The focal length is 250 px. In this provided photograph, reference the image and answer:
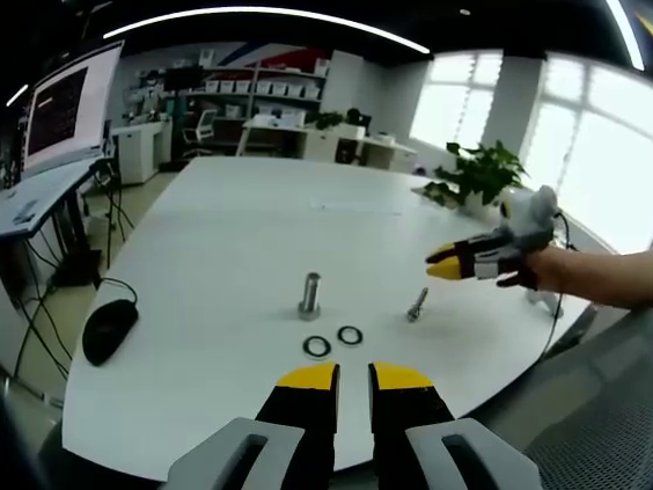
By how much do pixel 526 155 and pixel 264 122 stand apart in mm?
3264

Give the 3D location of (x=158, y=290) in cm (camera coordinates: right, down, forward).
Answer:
(-26.5, 6.6, 31.2)

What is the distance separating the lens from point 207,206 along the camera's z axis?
57.4cm

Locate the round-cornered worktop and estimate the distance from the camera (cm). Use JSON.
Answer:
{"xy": [230, 239], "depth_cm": 46.5}

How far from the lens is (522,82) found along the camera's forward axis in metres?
1.740

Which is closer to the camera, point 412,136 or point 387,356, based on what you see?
point 387,356

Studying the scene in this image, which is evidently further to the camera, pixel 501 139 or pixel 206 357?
pixel 501 139

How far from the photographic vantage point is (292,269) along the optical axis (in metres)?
0.419

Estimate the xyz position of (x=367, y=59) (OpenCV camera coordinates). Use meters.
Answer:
(0.843, -4.404, 4.530)

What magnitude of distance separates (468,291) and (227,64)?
234.65 inches

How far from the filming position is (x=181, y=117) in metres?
3.203

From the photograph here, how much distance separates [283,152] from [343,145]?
111.7 cm

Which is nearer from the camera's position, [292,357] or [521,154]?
[292,357]

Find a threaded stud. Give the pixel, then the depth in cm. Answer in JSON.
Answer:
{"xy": [310, 293], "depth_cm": 31.2}

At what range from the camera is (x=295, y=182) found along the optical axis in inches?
33.21

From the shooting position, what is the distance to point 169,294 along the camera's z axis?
1.022 ft

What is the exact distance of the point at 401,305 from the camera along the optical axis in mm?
380

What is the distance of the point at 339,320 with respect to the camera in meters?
0.336

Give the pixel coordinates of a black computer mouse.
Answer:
[109,329]

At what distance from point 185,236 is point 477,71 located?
4.137m
